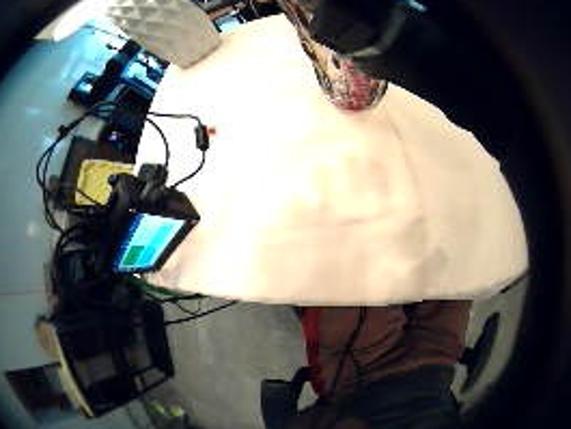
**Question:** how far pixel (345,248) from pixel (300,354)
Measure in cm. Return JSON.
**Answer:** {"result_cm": 102.6}

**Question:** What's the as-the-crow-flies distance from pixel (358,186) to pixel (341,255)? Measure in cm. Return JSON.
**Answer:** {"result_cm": 6.3}

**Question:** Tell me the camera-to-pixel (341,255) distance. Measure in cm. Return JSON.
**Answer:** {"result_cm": 15.2}

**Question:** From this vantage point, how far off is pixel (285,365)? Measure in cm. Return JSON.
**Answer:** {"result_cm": 82.5}

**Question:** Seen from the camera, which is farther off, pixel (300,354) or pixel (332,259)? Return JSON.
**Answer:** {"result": "pixel (300,354)"}

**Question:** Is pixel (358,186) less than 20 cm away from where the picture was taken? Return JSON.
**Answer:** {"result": true}

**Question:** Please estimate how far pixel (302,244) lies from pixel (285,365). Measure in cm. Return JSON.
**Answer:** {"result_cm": 110.9}

